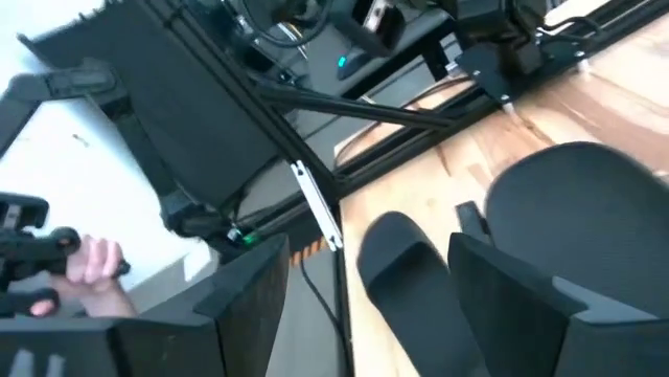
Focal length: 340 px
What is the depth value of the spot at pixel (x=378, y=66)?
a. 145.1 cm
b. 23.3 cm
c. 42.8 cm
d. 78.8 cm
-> d
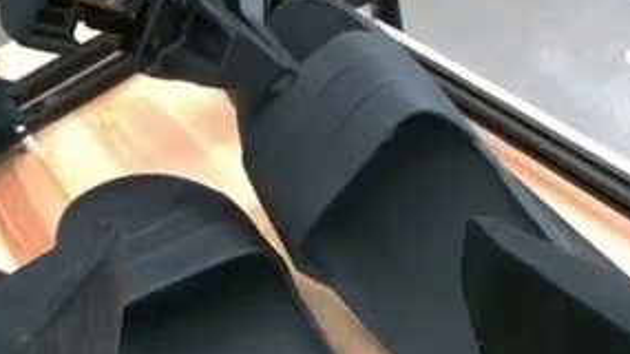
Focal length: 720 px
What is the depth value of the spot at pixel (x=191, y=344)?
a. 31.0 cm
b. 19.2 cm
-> a
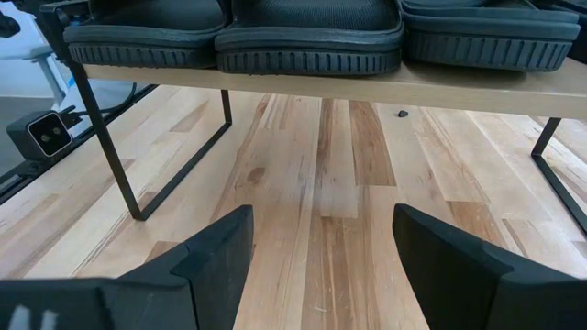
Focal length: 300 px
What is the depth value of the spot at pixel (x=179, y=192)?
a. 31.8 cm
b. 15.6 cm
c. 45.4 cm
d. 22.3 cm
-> a
